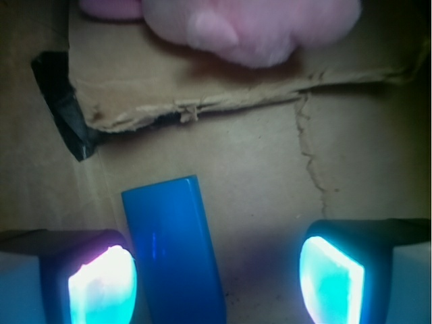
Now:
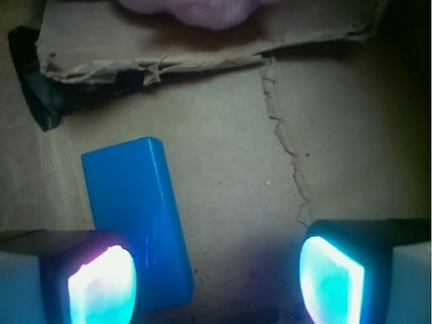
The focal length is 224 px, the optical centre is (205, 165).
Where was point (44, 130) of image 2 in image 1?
[79, 160]
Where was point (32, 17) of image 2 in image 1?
[55, 38]
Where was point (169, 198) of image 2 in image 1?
[206, 233]
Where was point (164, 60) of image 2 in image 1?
[203, 101]
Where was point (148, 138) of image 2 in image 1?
[187, 178]
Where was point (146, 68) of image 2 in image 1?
[185, 109]
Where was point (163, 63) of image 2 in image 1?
[202, 103]
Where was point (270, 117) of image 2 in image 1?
[302, 153]
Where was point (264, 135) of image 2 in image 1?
[296, 171]
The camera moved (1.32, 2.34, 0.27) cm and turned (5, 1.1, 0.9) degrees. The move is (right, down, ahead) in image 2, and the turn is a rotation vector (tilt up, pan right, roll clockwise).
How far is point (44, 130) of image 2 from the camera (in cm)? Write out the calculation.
Same point in image 1: (79, 160)
Lens distortion: too large to triangulate
Depth ~ 9.7 cm
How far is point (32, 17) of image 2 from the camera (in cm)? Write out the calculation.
Same point in image 1: (55, 38)
Lens distortion: too large to triangulate
Depth ~ 9.4 cm
